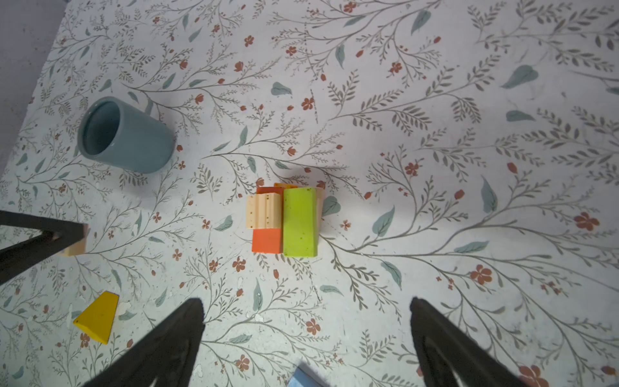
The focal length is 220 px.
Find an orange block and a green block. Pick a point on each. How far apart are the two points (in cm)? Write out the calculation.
Orange block: at (267, 239), depth ≈ 20.5 cm
Green block: at (299, 198), depth ≈ 20.3 cm
Difference across the image ≈ 4.8 cm
Depth difference = 20.5 − 20.3 = 0.2 cm
Straight-line distance = √(difference across the image² + depth difference²) = √(4.8² + 0.2²) = 4.8 cm
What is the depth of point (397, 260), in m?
0.212
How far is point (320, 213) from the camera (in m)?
0.238
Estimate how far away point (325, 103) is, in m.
0.265
